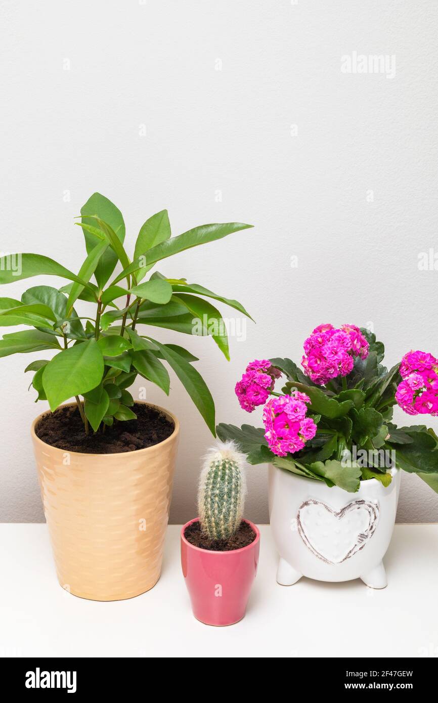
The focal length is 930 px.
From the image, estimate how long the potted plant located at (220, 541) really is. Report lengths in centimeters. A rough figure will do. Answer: 15 centimeters
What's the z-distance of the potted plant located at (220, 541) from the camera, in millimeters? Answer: 786 millimeters
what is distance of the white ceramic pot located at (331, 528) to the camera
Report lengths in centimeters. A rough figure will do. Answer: 80 centimeters
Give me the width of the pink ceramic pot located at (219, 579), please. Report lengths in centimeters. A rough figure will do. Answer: 6 centimeters
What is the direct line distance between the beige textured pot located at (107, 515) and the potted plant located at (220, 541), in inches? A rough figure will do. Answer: 4 inches
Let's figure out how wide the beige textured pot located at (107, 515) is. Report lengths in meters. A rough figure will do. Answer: 0.11 meters
